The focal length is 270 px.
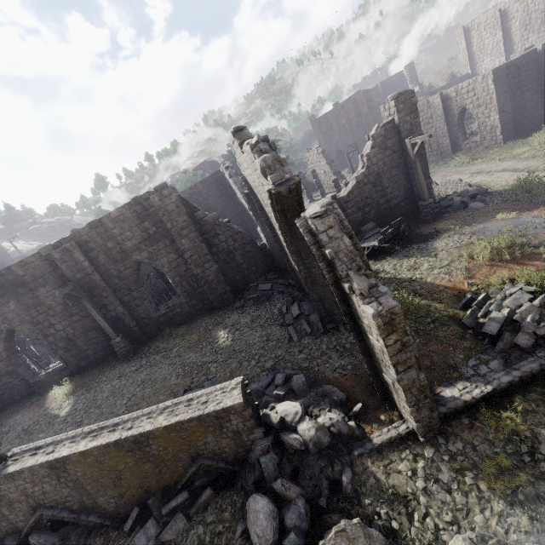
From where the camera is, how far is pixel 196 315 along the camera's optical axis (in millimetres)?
16250

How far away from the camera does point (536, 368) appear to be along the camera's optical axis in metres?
6.55

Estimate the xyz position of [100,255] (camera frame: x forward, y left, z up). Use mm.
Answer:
(14258, 8978, 913)

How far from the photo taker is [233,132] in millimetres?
9336

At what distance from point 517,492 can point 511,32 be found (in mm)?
52327

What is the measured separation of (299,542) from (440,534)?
2.77 meters

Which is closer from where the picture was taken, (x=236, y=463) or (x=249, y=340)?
(x=236, y=463)

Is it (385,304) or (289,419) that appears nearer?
(385,304)

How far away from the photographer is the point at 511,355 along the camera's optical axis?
718 centimetres

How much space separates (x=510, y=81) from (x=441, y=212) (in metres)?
15.8

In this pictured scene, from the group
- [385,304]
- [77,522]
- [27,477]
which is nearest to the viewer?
[385,304]

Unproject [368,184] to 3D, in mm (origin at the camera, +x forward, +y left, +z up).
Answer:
(16344, -5746, 5286)

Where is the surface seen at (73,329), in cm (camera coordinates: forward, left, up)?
(1495, 1091, -311)

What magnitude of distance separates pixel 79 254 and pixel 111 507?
1116 centimetres

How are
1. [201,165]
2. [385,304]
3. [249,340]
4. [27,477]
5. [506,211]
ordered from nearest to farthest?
[385,304]
[27,477]
[249,340]
[506,211]
[201,165]

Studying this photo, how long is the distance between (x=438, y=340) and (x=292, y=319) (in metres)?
5.25

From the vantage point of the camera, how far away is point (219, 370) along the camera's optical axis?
10641 millimetres

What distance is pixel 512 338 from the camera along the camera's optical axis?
7.40 meters

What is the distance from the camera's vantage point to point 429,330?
871 centimetres

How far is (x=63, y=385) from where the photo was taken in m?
13.6

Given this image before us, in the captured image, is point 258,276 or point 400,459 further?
point 258,276

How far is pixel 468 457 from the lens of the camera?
19.7 feet

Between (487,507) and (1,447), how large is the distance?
1698 centimetres
